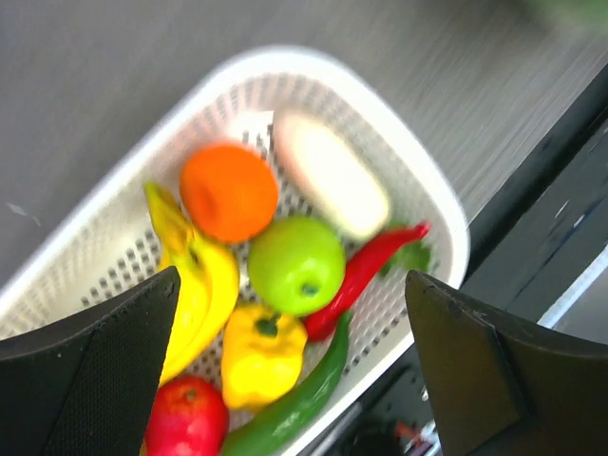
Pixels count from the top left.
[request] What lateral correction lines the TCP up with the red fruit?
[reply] 0.092m left
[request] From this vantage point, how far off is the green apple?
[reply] 0.275m
